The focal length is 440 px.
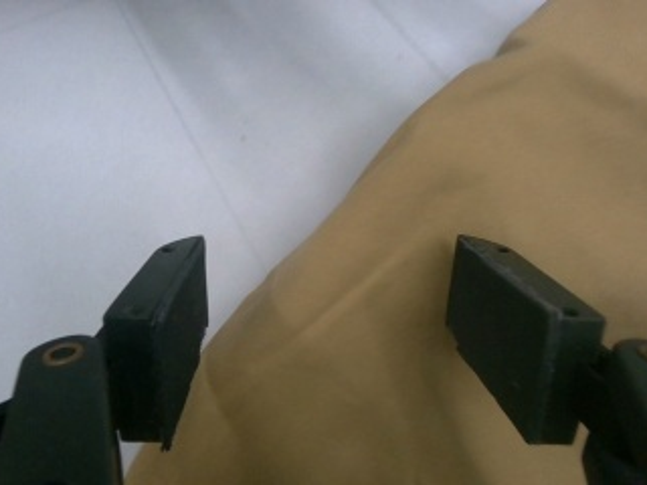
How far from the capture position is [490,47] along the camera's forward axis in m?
0.175

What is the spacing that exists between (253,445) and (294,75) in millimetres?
130

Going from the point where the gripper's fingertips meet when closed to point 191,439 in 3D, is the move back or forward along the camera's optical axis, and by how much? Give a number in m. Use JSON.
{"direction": "back", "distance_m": 0.023}

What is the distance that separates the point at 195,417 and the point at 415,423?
47 millimetres

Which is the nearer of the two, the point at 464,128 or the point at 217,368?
the point at 217,368

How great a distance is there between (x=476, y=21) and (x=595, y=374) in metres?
0.158

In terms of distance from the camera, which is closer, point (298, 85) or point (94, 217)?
point (94, 217)

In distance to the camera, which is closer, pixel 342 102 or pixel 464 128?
pixel 464 128

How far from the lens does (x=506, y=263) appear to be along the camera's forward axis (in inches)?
3.28

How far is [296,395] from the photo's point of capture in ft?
0.300

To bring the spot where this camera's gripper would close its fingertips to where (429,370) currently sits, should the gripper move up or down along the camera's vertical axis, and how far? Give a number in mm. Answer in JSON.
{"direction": "down", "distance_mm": 22}

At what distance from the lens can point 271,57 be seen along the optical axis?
0.554 ft

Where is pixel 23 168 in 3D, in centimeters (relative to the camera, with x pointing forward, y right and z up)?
(14.6, -10.6, 2.6)

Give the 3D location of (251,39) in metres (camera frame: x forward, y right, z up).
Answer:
(0.172, -0.029, 0.081)

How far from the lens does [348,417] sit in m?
0.092

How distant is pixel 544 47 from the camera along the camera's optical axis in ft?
0.456

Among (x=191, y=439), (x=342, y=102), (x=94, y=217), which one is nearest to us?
(x=191, y=439)

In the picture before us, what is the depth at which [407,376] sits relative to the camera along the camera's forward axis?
9.7 cm

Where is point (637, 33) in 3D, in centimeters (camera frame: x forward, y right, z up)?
(14.6, 9.9, 6.6)

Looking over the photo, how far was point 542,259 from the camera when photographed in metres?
0.104

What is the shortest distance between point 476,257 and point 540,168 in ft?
0.150

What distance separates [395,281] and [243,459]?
0.163 feet

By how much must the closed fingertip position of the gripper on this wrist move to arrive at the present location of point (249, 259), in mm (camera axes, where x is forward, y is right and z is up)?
(23, -23, 1)

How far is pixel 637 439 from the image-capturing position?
0.183ft

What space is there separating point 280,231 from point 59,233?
0.237 feet

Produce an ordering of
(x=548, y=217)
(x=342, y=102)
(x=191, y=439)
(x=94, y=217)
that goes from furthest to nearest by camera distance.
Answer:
(x=342, y=102) → (x=94, y=217) → (x=548, y=217) → (x=191, y=439)

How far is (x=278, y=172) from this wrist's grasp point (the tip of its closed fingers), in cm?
5.0
